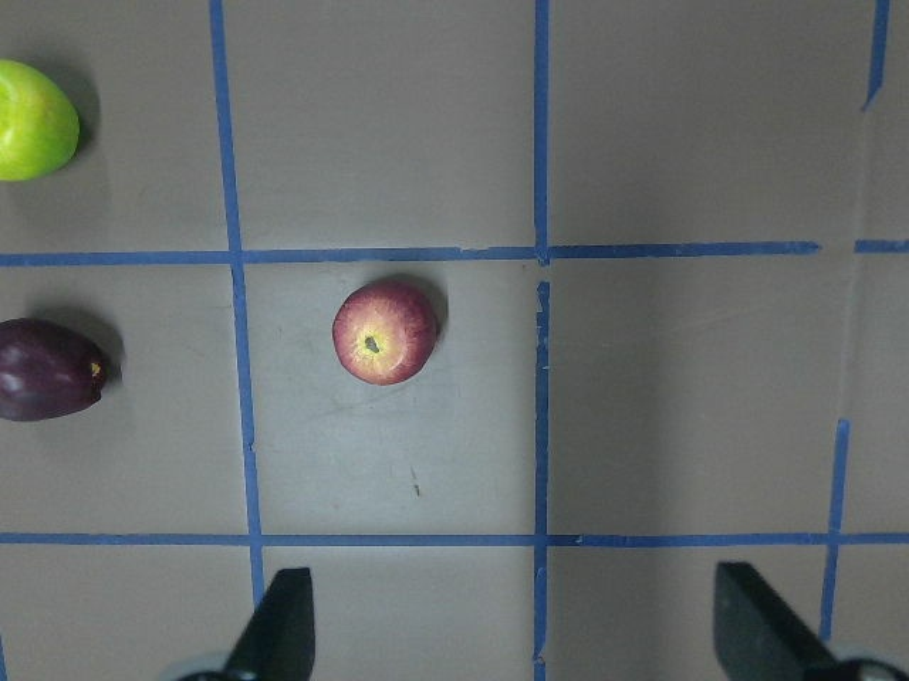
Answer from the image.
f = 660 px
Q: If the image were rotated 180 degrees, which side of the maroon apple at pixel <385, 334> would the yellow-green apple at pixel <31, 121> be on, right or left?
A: right
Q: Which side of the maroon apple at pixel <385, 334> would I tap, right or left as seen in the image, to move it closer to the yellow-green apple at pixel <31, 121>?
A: right
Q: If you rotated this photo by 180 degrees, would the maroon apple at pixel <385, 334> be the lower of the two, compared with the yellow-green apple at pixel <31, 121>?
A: no
